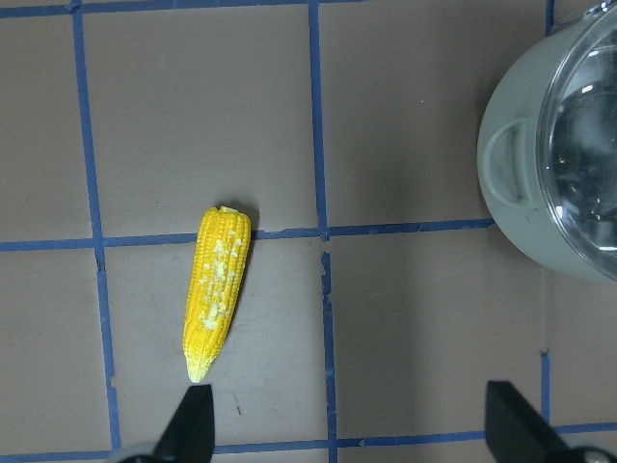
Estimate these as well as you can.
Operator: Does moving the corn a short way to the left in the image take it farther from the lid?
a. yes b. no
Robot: a.
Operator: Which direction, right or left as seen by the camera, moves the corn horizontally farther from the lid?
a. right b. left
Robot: b.
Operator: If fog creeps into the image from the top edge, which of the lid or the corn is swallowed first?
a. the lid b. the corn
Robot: a.
